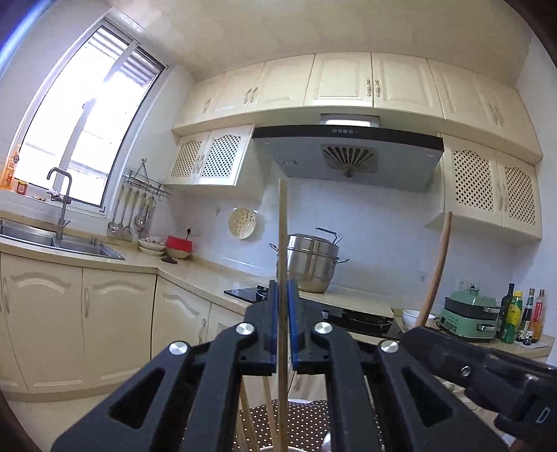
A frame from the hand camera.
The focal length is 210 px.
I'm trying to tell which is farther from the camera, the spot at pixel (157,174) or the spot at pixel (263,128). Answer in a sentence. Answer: Between the spot at pixel (157,174) and the spot at pixel (263,128), the more distant from the lens is the spot at pixel (157,174).
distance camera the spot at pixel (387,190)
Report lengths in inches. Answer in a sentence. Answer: The distance from the camera to the spot at pixel (387,190) is 45.3 inches.
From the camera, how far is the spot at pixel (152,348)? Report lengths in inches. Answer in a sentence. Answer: Relative to the camera, the spot at pixel (152,348) sits at a depth of 36.6 inches.
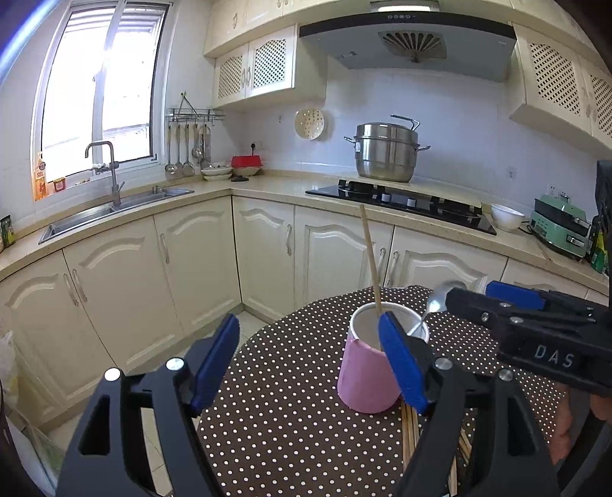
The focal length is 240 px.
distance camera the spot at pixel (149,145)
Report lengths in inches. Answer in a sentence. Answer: The distance from the camera to the spot at pixel (149,145) is 46.0 inches.
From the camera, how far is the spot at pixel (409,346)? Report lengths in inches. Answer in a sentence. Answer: Relative to the camera, the spot at pixel (409,346) sits at a depth of 3.4 inches.
